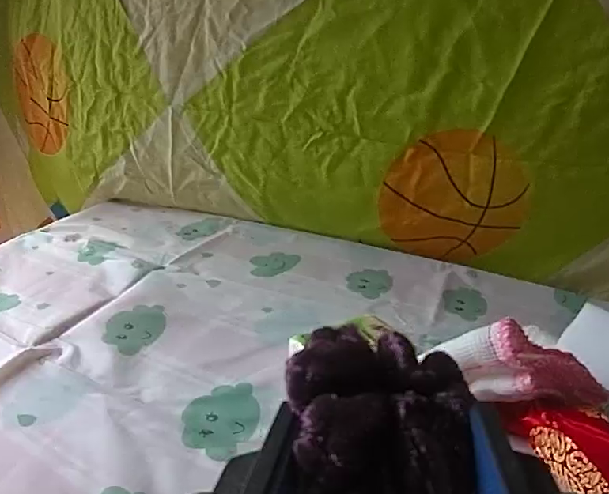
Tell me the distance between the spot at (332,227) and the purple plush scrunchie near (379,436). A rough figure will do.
Straight line: 17 inches.

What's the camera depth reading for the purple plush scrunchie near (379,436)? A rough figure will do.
Looks like 4 inches.

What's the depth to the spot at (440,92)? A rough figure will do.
About 17 inches.

